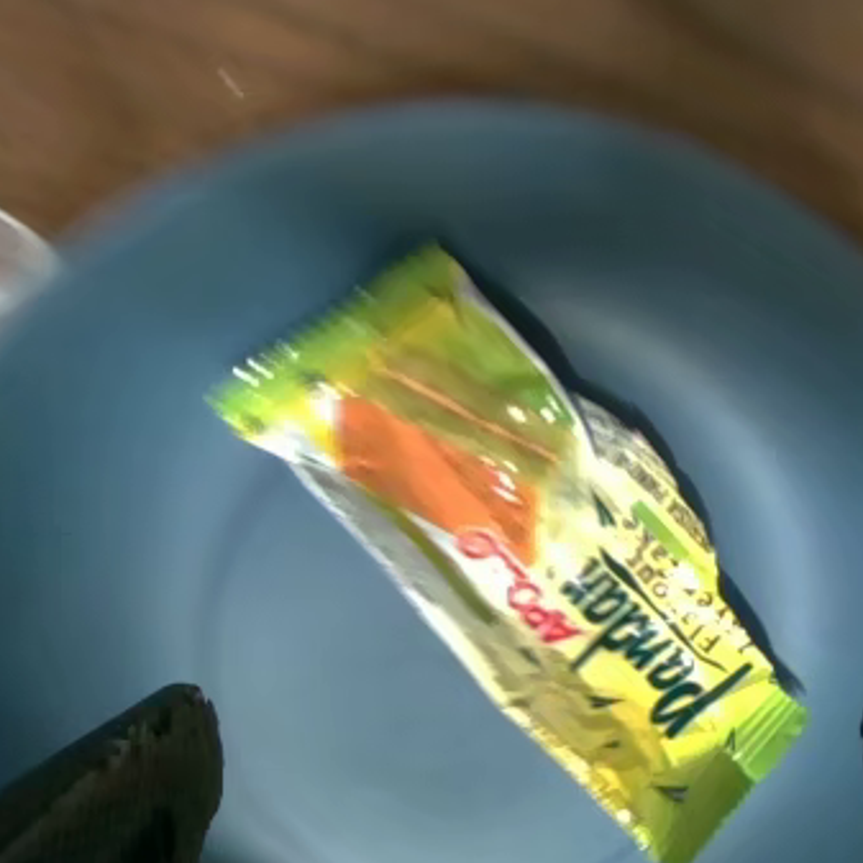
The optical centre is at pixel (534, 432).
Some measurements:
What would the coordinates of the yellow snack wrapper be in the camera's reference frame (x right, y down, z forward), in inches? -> (-0.3, 0.5, 6.7)
